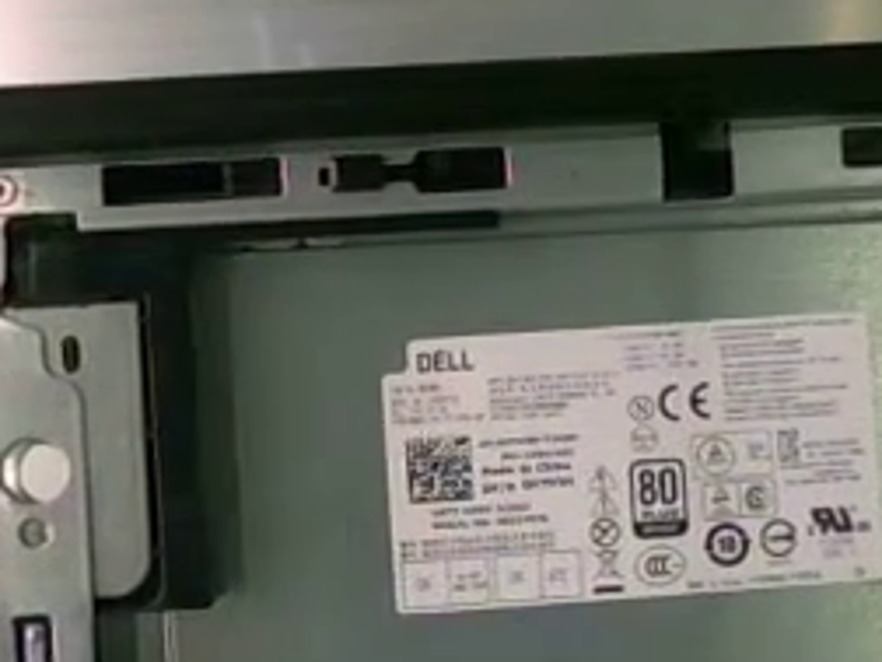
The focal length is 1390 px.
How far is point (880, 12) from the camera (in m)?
0.379
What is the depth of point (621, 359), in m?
0.217
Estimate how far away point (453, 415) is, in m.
0.216
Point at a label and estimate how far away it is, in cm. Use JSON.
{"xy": [621, 464], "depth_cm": 21.7}
